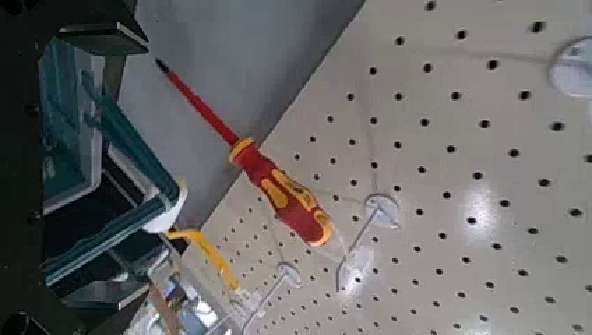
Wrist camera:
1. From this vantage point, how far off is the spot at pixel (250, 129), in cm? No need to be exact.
Approx. 37 cm
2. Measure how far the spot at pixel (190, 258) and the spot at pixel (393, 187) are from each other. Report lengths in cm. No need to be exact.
Approx. 40 cm
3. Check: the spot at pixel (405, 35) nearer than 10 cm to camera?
No
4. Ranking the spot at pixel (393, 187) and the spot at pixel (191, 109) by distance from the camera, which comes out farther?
The spot at pixel (191, 109)
